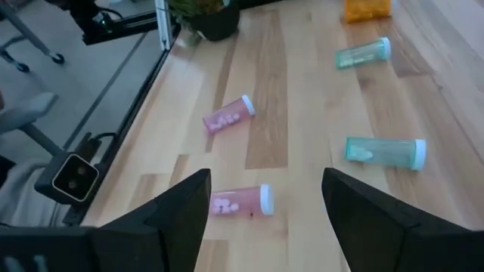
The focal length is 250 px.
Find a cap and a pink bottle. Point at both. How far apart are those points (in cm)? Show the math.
Cap: at (266, 188), depth ≈ 21.7 cm
Pink bottle: at (239, 109), depth ≈ 30.5 cm
Gap across the image ≈ 8.4 cm
Depth gap = 30.5 − 21.7 = 8.8 cm
Total distance = √(gap across the image² + depth gap²) = √(8.4² + 8.8²) = 12.2 cm
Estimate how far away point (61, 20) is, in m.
3.846
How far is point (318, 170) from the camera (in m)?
0.240
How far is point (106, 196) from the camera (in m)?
0.290
